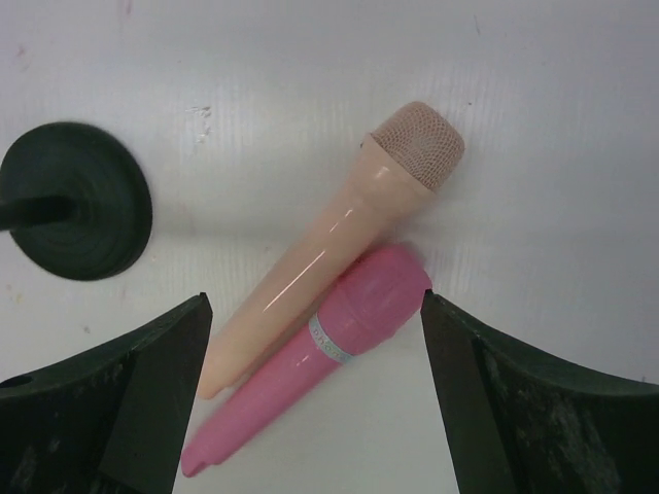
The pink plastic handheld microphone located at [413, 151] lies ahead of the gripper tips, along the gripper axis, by 7.7 cm.
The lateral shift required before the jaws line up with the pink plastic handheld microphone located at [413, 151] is 4.5 cm right.
